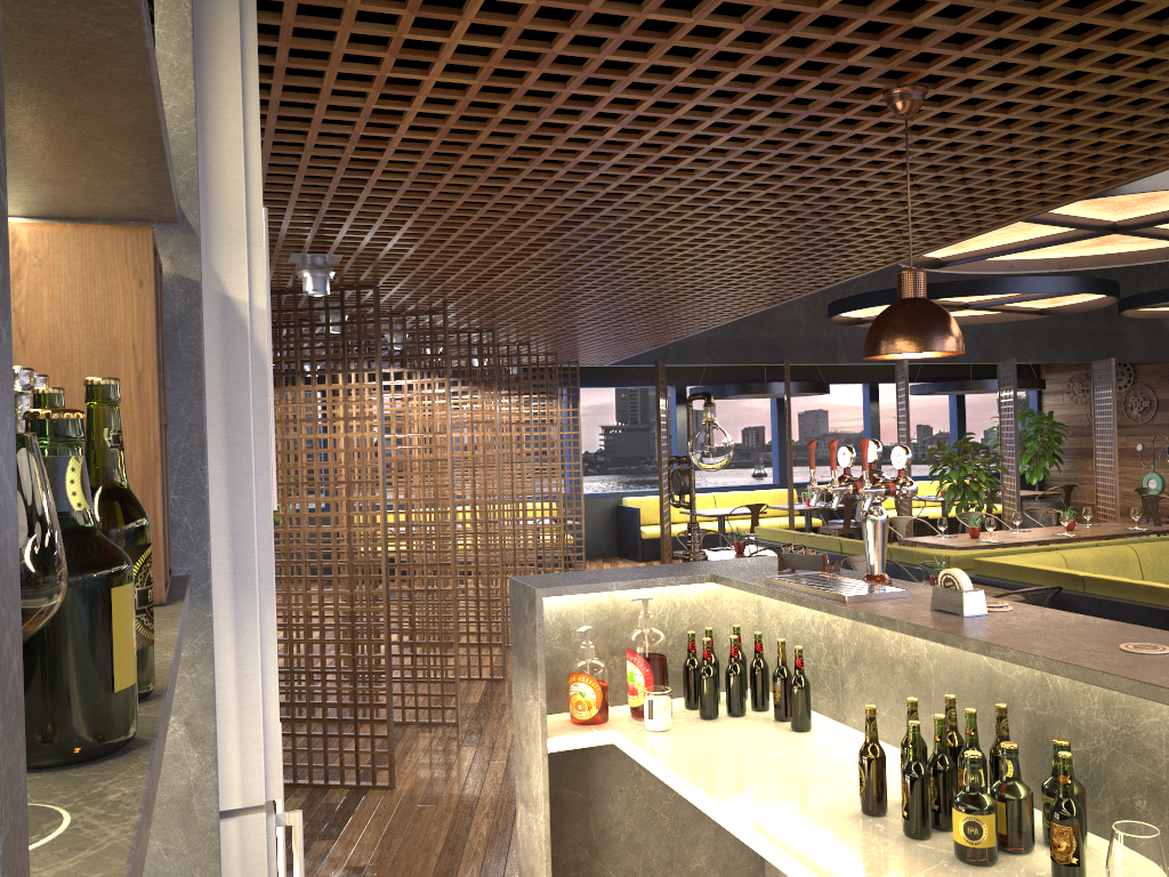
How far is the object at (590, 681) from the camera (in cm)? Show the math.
Edge pixels: (588, 626), (588, 725)
Physical size: about 31.7 cm
Size in the image = 725 - 626 = 99 px
Focal length: about 1010 px
Distance = focal length * physical size / size in the image = 1010 * 31.7 / 99 = 323.4 cm
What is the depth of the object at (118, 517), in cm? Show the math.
Edge pixels: (85, 378), (153, 688)
Physical size: about 24.9 cm
Size in the image = sqrt((153 - 85)^2 + (688 - 378)^2) = 317 px
Distance = focal length * physical size / size in the image = 1010 * 24.9 / 317 = 79.3 cm
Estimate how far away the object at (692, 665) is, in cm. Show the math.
Edge pixels: (693, 630), (689, 709)
Physical size: about 26.2 cm
Size in the image = sqrt((693 - 689)^2 + (709 - 630)^2) = 79 px
Distance = focal length * physical size / size in the image = 1010 * 26.2 / 79 = 335.0 cm
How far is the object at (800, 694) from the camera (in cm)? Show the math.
Edge pixels: (800, 645), (800, 732)
Physical size: about 26.3 cm
Size in the image = 732 - 645 = 87 px
Distance = focal length * physical size / size in the image = 1010 * 26.3 / 87 = 305.3 cm
